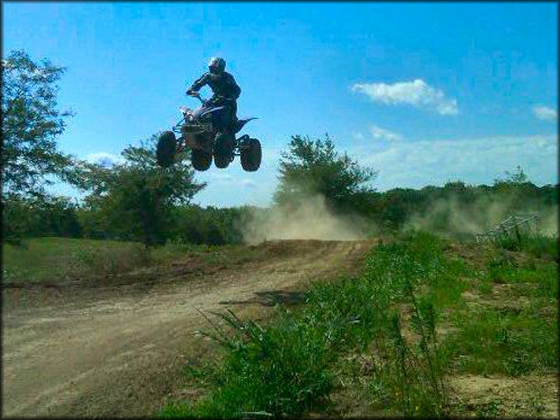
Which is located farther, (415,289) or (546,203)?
(415,289)

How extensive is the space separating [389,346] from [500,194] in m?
3.50

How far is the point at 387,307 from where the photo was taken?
31.9 feet

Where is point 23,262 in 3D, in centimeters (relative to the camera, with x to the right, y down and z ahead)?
(-124, 26, 321)

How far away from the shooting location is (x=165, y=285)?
13.6m

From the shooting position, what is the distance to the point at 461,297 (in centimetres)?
1188

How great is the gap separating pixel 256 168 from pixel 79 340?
16.3 ft

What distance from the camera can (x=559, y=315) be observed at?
971 centimetres

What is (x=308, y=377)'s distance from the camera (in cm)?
634

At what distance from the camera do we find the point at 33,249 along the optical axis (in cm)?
342

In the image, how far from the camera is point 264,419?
226 inches

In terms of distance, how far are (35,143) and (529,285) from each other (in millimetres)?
10052

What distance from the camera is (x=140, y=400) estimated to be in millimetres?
6258

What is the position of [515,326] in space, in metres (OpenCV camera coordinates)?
(3.47, 1.72, 9.73)

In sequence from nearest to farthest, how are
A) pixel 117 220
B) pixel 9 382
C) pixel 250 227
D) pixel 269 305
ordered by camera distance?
pixel 9 382 < pixel 269 305 < pixel 117 220 < pixel 250 227

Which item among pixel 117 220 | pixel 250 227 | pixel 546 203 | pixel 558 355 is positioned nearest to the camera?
pixel 546 203

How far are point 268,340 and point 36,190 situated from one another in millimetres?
7765

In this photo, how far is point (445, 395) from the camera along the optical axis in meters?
6.45

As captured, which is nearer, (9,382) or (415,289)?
(9,382)

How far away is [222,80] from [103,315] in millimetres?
4120

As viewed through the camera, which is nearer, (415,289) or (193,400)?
(193,400)

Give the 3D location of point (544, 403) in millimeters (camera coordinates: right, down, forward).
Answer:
(2637, 1933, 6602)

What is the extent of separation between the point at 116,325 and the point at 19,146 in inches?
197
